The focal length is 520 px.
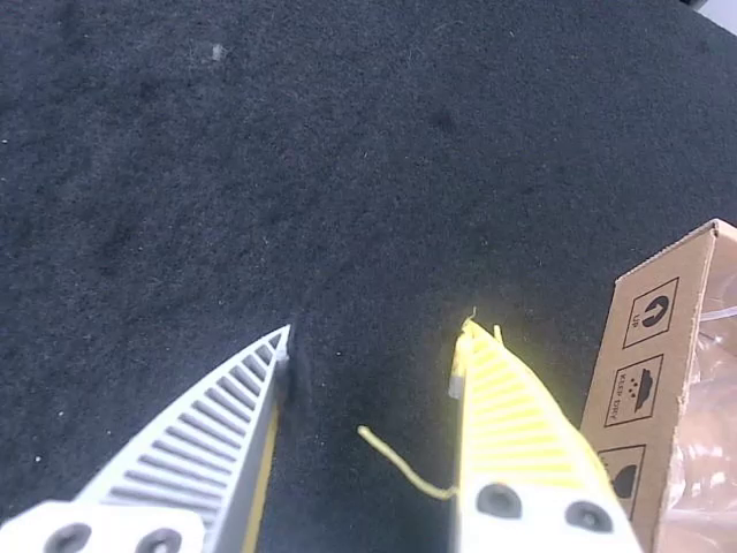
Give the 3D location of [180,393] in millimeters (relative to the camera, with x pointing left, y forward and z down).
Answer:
(57, 172, 40)

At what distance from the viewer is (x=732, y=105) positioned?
0.311 metres

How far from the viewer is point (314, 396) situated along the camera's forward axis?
0.596ft

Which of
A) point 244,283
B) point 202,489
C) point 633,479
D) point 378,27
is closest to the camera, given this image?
point 202,489

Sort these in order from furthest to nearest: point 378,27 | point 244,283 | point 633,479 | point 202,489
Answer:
point 378,27, point 244,283, point 633,479, point 202,489

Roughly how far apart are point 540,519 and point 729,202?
26.8 centimetres

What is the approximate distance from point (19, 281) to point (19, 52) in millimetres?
101

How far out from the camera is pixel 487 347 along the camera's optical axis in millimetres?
124

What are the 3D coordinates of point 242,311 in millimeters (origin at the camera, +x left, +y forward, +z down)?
(41, 188, 15)

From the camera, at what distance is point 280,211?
0.683ft

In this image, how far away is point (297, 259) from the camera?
20.1cm

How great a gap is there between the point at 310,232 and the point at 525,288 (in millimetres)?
92

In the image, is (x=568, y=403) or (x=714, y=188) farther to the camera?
(x=714, y=188)

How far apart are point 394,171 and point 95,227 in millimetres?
121

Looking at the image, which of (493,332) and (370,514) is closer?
(370,514)

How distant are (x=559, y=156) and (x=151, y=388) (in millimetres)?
207

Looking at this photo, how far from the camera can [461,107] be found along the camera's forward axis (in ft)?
0.830

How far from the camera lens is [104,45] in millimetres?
221

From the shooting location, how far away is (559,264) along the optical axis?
0.745ft

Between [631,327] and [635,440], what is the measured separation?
48 mm

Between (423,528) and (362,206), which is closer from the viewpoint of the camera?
(423,528)

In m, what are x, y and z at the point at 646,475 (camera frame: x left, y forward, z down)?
(-0.086, 0.156, 0.061)

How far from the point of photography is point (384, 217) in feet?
0.714
